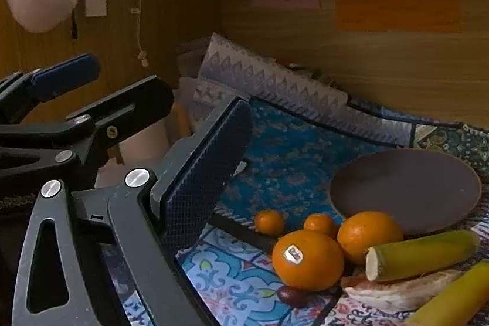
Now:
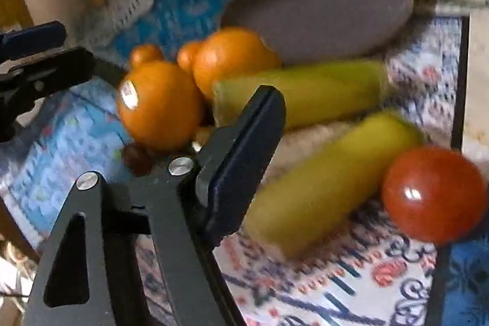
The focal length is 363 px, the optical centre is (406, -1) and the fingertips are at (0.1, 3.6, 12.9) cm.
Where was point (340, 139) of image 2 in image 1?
[460, 277]
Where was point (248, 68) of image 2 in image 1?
[388, 238]
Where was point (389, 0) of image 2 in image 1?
[461, 183]
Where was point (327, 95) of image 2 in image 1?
[444, 252]
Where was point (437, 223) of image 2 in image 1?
out of view
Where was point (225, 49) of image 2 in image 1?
[371, 225]
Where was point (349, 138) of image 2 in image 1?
[466, 275]
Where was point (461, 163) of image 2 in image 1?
out of view
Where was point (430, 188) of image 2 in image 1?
out of view
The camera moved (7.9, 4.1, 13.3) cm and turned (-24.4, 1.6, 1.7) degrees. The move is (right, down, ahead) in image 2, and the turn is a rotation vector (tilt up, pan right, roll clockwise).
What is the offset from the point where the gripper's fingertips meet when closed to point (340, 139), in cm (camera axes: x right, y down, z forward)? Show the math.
Same point in image 1: (460, 277)
Lens distortion: too large to triangulate
Depth: about 18.2 cm
Right of the camera: about -3.5 cm
Down from the camera: about 7.5 cm
Offset = (right, down, depth) - fingertips = (-3.5, 7.5, 18.2) - (0.1, 3.6, 12.9) = (-3.6, 3.9, 5.3) cm
If I closed now, would that point be between the fingertips? no
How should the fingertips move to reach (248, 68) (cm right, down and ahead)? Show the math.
Same point in image 1: (388, 238)
Lens distortion: too large to triangulate
Depth: about 21.2 cm
Right of the camera: about -10.0 cm
Down from the camera: about 4.4 cm
Offset = (right, down, depth) - fingertips = (-10.0, 4.4, 21.2) - (0.1, 3.6, 12.9) = (-10.1, 0.8, 8.3) cm
If I closed now, would that point be between the fingertips? no
